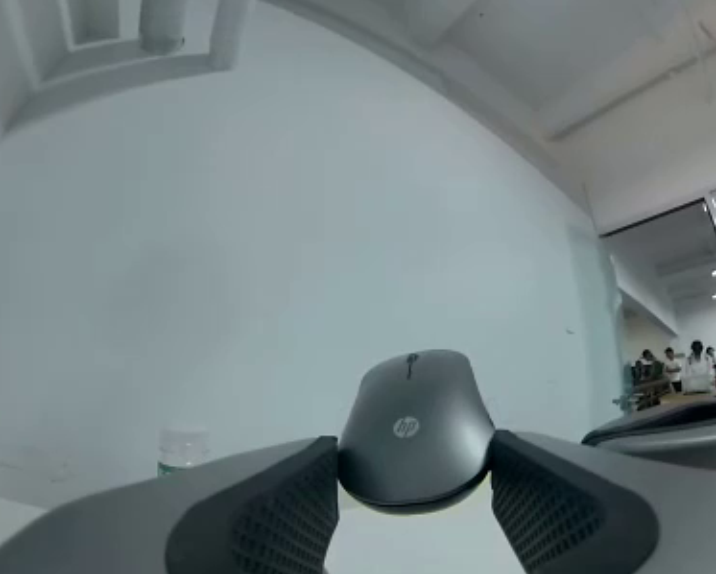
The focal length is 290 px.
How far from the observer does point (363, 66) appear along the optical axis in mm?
1102

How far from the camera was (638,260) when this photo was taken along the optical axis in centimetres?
276.8

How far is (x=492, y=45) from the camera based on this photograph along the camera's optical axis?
5.983ft

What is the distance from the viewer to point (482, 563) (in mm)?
334

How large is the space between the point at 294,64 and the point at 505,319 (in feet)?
4.163

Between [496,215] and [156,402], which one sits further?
[496,215]

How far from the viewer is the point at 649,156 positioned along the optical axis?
1649 millimetres

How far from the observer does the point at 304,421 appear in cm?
64.0

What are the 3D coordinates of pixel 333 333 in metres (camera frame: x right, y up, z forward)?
(-0.065, -0.116, 0.734)

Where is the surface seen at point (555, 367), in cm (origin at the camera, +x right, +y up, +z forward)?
(93.3, -38.9, 114.4)

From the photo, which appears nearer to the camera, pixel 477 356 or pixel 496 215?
pixel 477 356

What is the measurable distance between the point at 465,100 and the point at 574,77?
4.375 feet

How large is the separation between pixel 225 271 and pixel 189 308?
11.5 cm

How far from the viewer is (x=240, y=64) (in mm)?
829

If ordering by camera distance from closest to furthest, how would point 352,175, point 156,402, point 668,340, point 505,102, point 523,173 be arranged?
1. point 156,402
2. point 352,175
3. point 523,173
4. point 505,102
5. point 668,340

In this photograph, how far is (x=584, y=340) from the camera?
1.354m

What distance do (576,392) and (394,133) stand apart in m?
1.542

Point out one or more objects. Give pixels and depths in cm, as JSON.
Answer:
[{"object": "mouse", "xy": [413, 432], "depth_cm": 9.1}]
